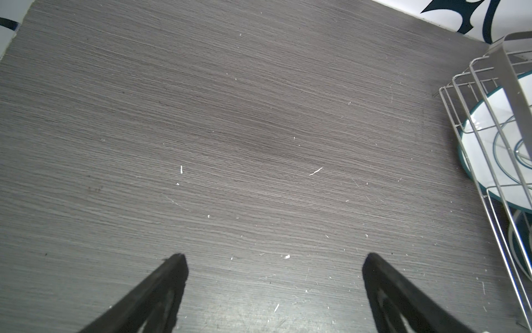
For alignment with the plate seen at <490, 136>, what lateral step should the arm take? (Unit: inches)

12.7 in right, more or less.

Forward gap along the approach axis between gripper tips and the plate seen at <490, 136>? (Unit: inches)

7.6 in or so.

